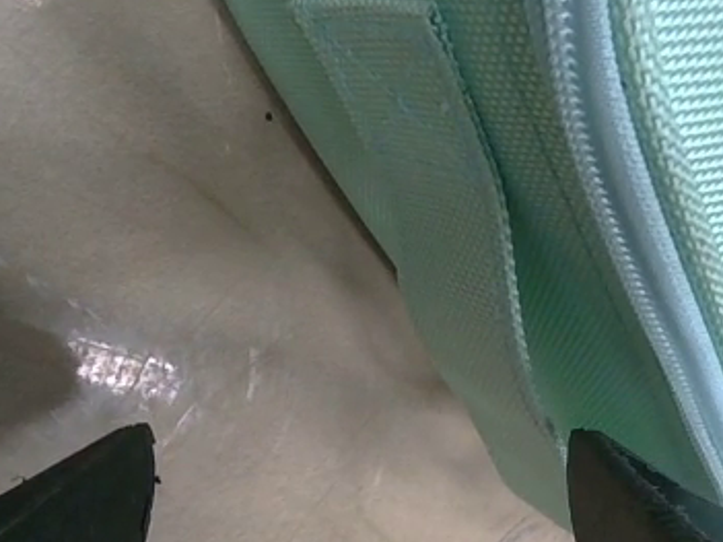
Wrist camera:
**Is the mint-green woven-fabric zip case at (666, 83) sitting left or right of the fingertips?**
Pretty sure it's right.

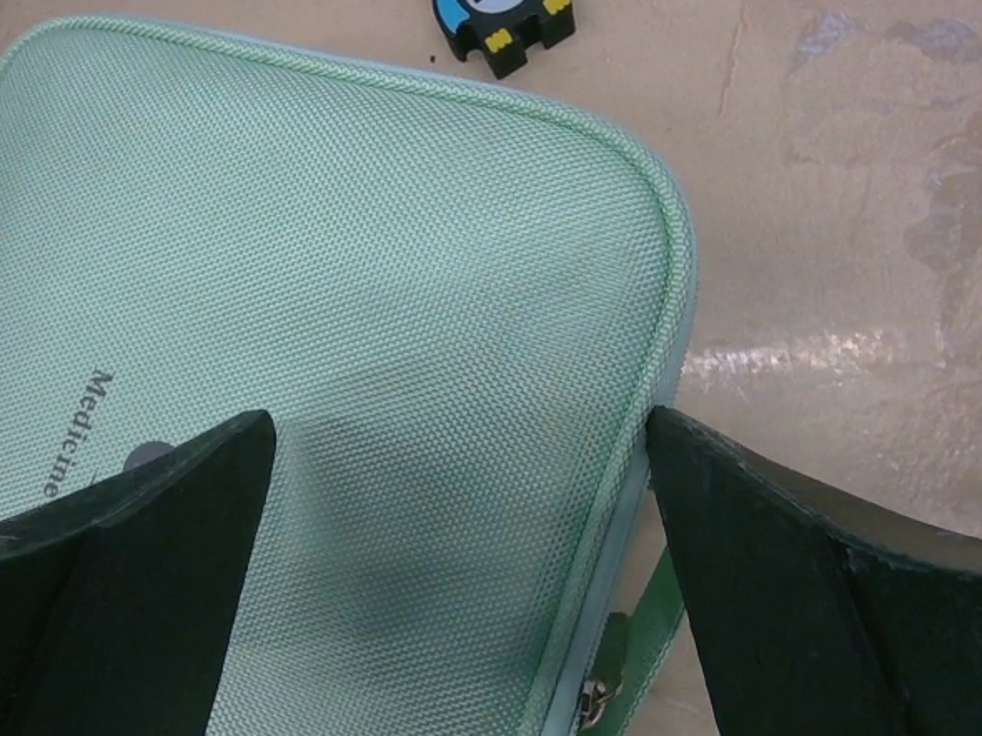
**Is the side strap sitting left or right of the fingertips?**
Pretty sure it's right.

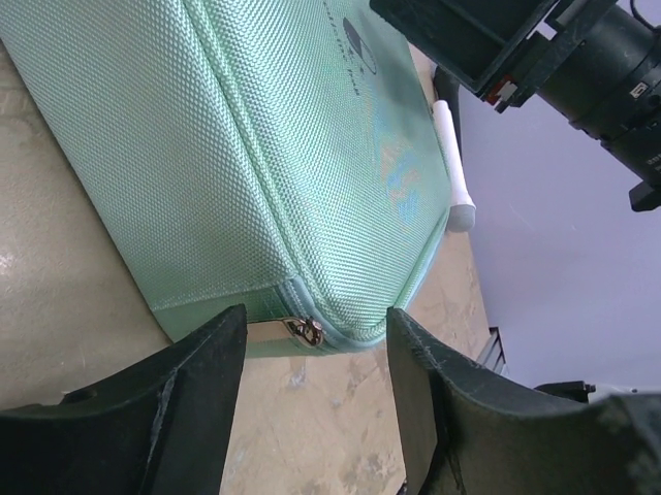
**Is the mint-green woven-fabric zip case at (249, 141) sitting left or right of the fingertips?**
Pretty sure it's left.

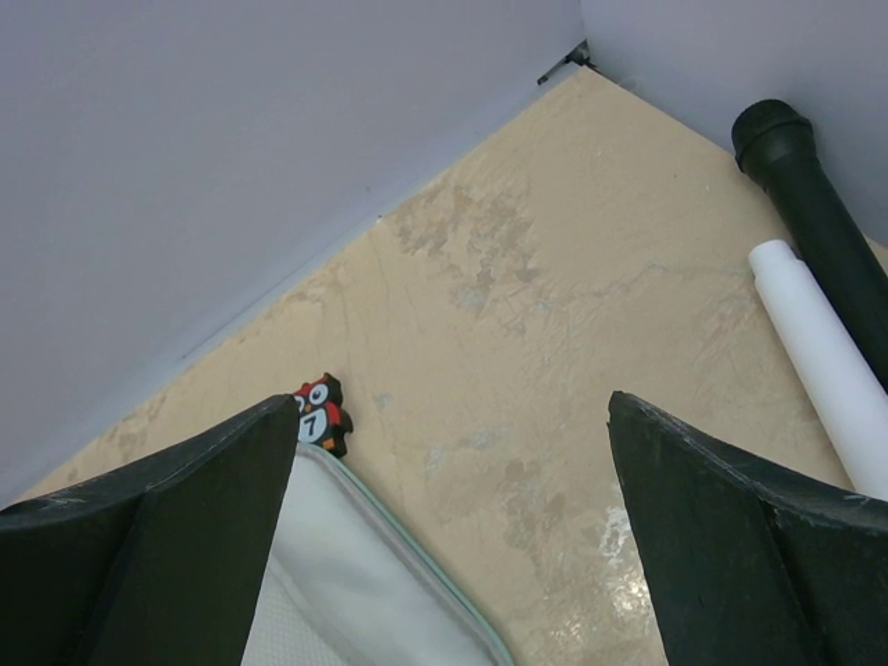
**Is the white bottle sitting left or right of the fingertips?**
Pretty sure it's right.

